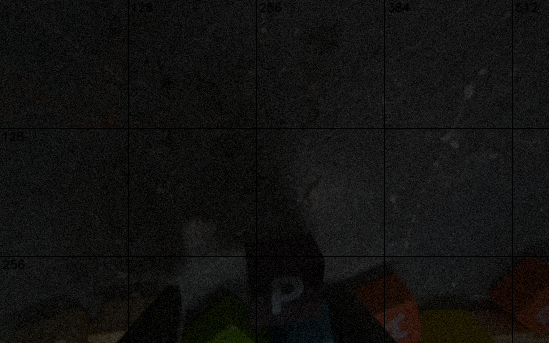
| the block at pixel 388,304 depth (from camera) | 4 inches |
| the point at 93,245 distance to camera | 3 inches |
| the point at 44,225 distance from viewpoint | 3 inches |
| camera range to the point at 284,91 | 3 inches |
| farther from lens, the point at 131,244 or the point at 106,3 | The point at 131,244 |
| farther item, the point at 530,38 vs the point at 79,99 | The point at 530,38 |
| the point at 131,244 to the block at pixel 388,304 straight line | 4 inches |
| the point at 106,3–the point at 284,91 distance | 2 inches |
